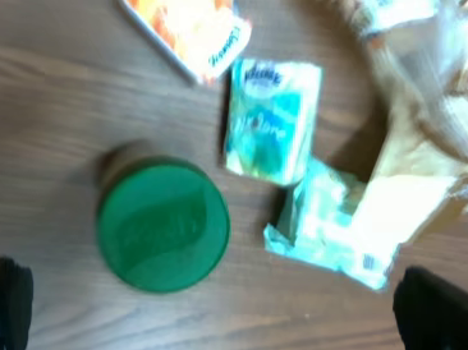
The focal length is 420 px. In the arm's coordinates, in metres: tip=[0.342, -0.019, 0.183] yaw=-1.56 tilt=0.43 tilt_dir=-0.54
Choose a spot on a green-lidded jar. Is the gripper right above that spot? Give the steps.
Green-lidded jar: at (164, 224)
Where the gripper would land: (155, 186)
Error right in the picture: about 0.004 m
Error up in the picture: about -0.019 m
Picture right, in the arm's axes = (cos(yaw), sin(yaw)) = (cos(-1.56), sin(-1.56)) = (0.011, -1.000)
Picture up, in the arm's axes = (-sin(yaw), cos(yaw)) = (1.000, 0.011)
Move = error right * picture right + error up * picture up = 0.004 * (0.011, -1.000) + (-0.019) * (1.000, 0.011) = (-0.019, -0.004) m
New position = tip + move = (0.342, -0.019) + (-0.019, -0.004) = (0.323, -0.023) m
Length of the move = sqrt((-0.019)^2 + (-0.004)^2) = 0.019 m
Lined up (within 0.02 m)? 0.019 < 0.02, so yes
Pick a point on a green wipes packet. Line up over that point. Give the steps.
Green wipes packet: at (275, 86)
Where the gripper would land: (155, 186)
Error right in the picture: about 0.077 m
Error up in the picture: about 0.049 m
Picture right, in the arm's axes = (cos(yaw), sin(yaw)) = (cos(-1.56), sin(-1.56)) = (0.011, -1.000)
Picture up, in the arm's axes = (-sin(yaw), cos(yaw)) = (1.000, 0.011)
Move = error right * picture right + error up * picture up = 0.077 * (0.011, -1.000) + 0.049 * (1.000, 0.011) = (0.050, -0.076) m
New position = tip + move = (0.342, -0.019) + (0.050, -0.076) = (0.392, -0.095) m
Length of the move = sqrt(0.050^2 + (-0.076)^2) = 0.091 m
Lined up already (within 0.02 m)? 0.091 >= 0.02, so no
